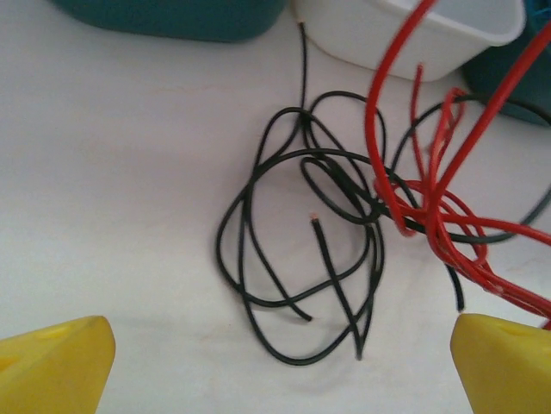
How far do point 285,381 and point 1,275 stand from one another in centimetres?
13.6

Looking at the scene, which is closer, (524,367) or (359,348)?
(524,367)

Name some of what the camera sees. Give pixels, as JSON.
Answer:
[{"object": "limp black cable", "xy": [344, 185]}]

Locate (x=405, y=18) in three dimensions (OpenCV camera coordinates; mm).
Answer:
(76, -110, 197)

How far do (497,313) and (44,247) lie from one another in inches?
10.85

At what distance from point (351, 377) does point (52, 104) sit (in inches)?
8.22

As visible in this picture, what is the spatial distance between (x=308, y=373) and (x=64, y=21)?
22.7cm

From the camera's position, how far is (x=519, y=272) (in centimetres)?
25.3

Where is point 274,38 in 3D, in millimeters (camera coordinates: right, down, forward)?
(-1, -116, 232)

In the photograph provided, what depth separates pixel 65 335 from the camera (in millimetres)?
79

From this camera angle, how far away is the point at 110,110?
0.18m

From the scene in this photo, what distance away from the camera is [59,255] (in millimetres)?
149

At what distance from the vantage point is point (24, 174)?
0.15 meters

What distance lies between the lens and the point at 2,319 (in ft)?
0.44

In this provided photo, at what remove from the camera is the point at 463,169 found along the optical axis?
26.4 centimetres

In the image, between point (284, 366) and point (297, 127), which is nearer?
point (284, 366)

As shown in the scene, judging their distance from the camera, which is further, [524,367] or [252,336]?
[252,336]

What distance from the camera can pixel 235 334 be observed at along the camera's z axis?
16.6 centimetres
